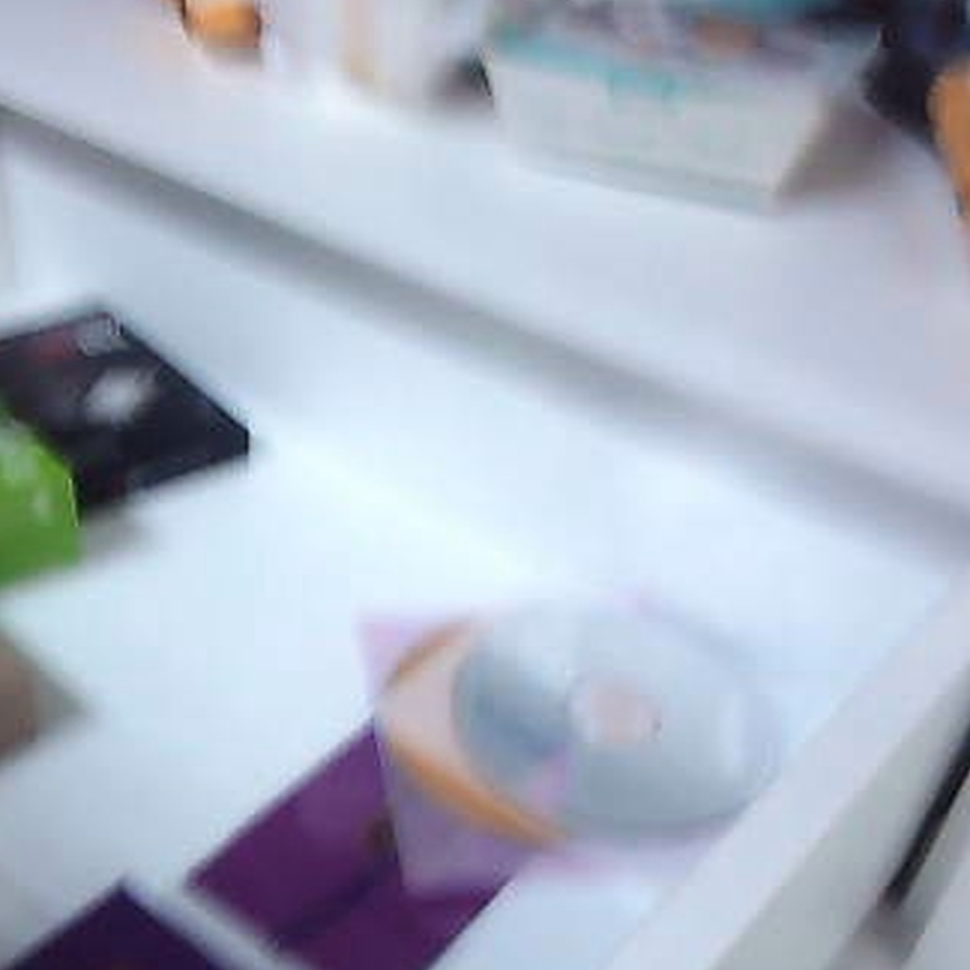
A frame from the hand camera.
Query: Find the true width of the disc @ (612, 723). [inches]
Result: The disc @ (612, 723): about 4.5 in.
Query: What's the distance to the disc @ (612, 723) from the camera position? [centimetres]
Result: It's about 50.1 cm away.
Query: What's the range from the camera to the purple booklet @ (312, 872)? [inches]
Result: Somewhere near 17.6 in.
